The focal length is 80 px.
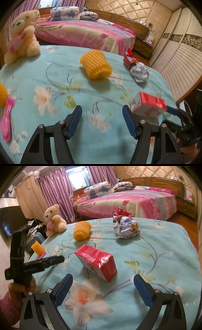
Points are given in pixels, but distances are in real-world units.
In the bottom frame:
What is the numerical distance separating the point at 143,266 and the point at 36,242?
1.462 ft

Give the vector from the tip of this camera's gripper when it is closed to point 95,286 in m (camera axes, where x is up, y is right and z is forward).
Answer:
(-0.027, -0.015, 0.009)

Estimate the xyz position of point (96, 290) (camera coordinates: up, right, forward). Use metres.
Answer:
(-0.069, -0.012, 0.132)

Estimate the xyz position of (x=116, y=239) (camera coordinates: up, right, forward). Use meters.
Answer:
(0.037, 0.038, 0.213)

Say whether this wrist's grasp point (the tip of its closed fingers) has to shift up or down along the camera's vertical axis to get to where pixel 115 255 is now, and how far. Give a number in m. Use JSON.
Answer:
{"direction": "up", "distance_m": 0.031}

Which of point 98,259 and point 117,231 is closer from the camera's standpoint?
point 98,259

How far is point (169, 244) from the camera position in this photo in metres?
0.142

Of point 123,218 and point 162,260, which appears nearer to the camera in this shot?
point 162,260

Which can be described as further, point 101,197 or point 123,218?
point 101,197

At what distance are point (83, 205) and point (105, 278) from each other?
4.940 ft

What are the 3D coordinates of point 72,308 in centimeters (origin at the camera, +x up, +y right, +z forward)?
(-10.6, -5.7, 11.6)

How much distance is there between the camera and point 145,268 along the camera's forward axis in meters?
0.130

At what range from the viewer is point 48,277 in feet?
0.638

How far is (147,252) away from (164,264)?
47mm

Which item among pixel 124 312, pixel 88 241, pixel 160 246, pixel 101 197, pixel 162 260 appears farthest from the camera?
pixel 101 197

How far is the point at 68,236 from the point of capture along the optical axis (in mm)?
342

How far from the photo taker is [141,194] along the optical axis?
0.620 m

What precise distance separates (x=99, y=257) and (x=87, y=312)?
10.0cm

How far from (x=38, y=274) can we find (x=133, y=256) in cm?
33.8

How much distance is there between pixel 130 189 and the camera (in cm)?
134.1

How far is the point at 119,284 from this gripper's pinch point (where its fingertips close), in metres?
0.033

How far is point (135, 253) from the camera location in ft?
0.532

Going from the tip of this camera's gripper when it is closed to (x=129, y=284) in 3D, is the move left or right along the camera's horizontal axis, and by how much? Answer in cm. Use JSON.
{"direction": "right", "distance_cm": 4.5}

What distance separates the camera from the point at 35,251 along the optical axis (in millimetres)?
293

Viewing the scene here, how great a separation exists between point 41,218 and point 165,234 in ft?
6.400

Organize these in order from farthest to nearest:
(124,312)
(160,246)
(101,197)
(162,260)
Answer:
(101,197)
(160,246)
(162,260)
(124,312)

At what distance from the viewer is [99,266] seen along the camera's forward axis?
0.110 m
